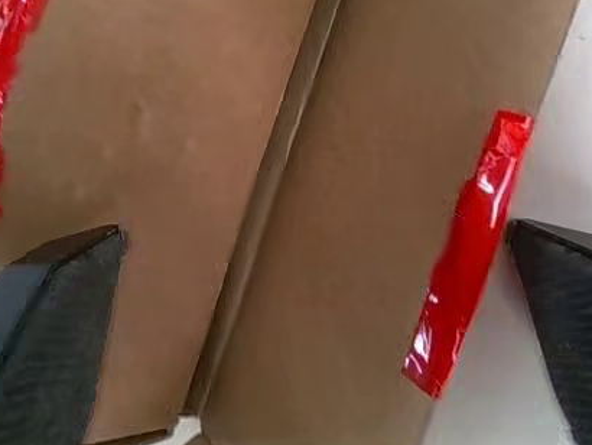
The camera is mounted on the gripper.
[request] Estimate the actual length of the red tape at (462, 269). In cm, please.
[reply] 4.5
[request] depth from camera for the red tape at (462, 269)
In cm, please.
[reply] 8.5
